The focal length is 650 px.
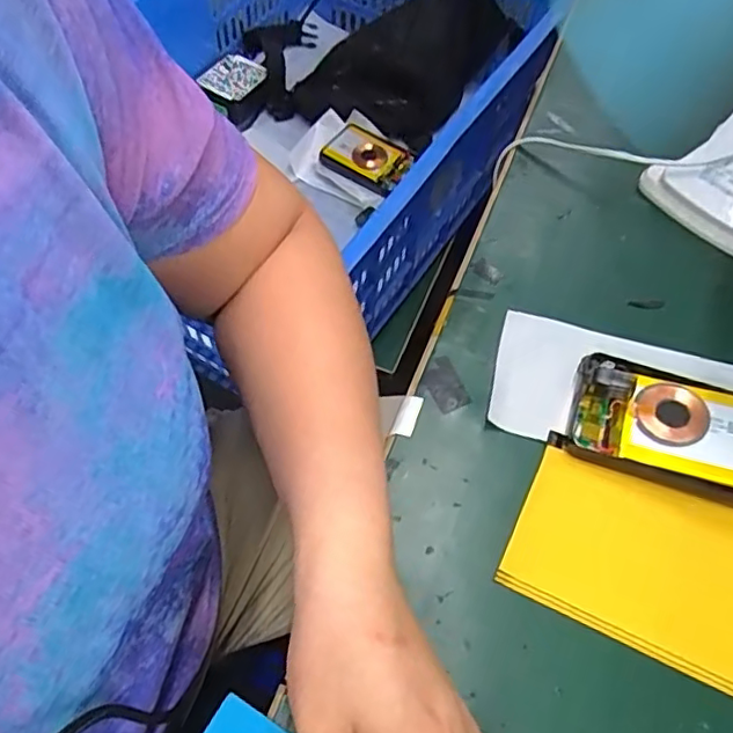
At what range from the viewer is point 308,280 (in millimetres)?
365

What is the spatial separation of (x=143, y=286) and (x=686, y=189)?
0.404 metres

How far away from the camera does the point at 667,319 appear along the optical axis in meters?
0.444

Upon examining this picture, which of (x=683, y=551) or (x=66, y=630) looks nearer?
(x=66, y=630)

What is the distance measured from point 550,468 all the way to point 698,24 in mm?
756

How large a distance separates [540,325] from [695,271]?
125 millimetres

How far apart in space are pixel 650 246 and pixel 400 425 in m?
0.237

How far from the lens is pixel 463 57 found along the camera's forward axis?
2.633 ft

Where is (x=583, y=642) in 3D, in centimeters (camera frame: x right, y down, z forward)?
(11.2, 14.2, 33.0)

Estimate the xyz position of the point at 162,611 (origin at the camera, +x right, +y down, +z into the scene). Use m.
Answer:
(-0.105, 0.127, 0.326)

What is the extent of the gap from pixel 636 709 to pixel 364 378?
0.214 metres

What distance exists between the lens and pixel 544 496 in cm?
37.2

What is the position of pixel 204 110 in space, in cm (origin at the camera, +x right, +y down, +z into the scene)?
(-7.3, -11.4, 29.6)

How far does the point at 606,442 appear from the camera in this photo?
1.258 feet

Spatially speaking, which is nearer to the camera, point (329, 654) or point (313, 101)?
point (329, 654)

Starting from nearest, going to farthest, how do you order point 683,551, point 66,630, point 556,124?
1. point 66,630
2. point 683,551
3. point 556,124

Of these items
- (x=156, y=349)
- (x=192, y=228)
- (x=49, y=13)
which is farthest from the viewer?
(x=192, y=228)

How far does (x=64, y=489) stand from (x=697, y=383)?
35.5 centimetres

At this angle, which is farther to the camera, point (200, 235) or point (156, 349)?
point (200, 235)

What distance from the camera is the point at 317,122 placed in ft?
2.734

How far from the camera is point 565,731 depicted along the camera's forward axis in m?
0.307

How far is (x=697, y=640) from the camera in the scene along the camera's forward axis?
0.330 m

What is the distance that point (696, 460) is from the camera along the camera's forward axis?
37.2 cm
